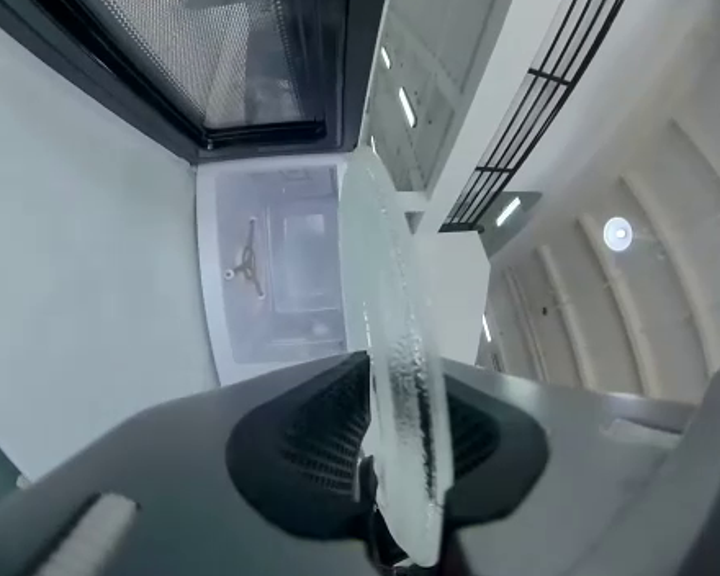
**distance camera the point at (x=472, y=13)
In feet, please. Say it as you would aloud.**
five feet

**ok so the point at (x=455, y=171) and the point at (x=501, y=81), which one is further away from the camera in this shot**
the point at (x=455, y=171)

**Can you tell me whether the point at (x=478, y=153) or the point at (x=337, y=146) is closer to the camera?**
the point at (x=337, y=146)

